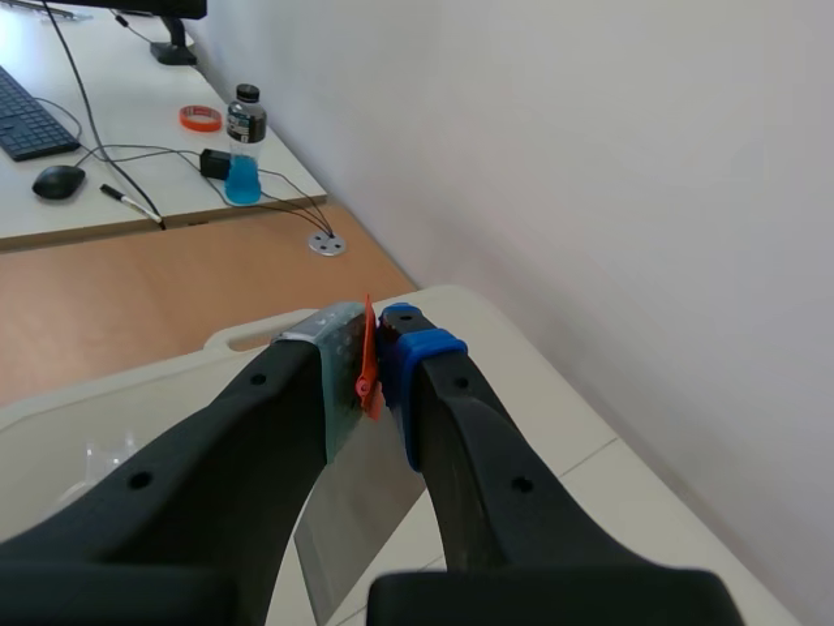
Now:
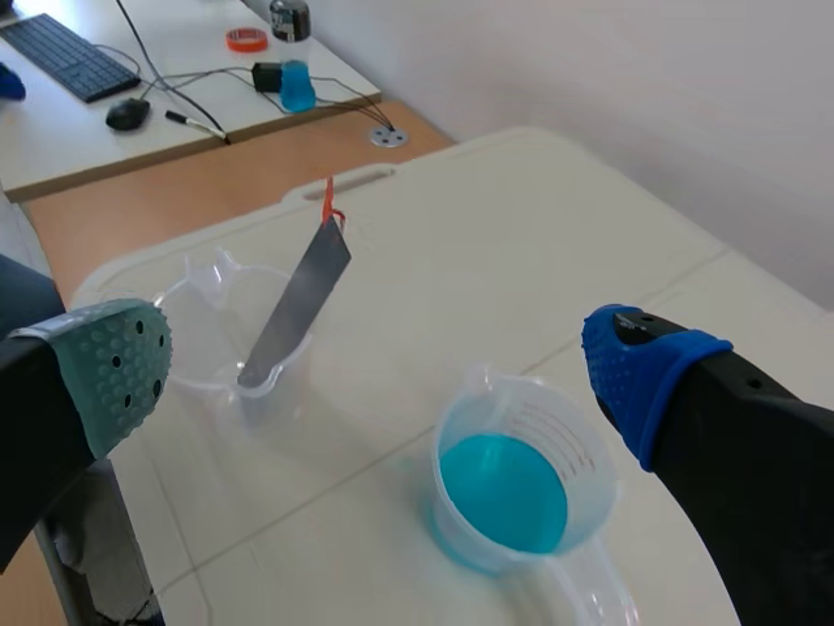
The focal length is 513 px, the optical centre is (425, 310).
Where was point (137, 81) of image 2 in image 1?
[76, 146]
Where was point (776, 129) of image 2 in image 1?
[667, 326]
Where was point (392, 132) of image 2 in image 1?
[331, 239]
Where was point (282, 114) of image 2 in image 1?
[224, 204]
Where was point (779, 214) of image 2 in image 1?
[666, 396]
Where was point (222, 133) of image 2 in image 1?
[157, 217]
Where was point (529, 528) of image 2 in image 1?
out of view
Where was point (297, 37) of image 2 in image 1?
[251, 139]
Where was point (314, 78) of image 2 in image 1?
[262, 171]
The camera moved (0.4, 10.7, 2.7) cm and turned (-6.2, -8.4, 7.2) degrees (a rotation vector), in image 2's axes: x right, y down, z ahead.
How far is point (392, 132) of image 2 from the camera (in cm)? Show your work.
Same point in image 1: (331, 239)
Lens distortion: small
Without the rotation = (331, 239) rotated by (6.2, 8.4, -7.2) degrees = (394, 191)
Shift in y = 191 - 132 = 59 px
Pixels from centre = 191 - 310 = -119 px
Depth = (focal length * move down - pixels from centre * move ahead) / shift = (513 * 10.7 - (-119) * 2.7) / 59 = (5489.1 - (-321.3)) / 59 = 5810.4 / 59 = 98.5 cm
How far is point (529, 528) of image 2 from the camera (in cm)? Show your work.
Same point in image 1: out of view, so can't triangulate
Depth by eye: about 29.1 cm
